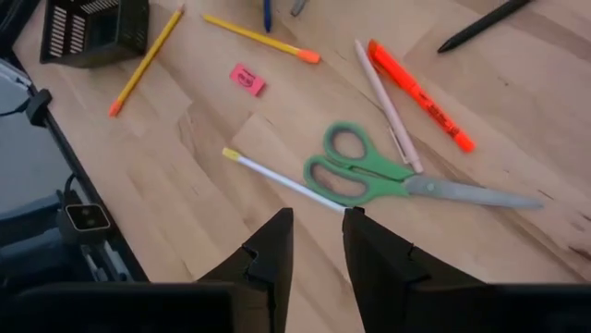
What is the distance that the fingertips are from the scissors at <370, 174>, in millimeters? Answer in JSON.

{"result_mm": 184}

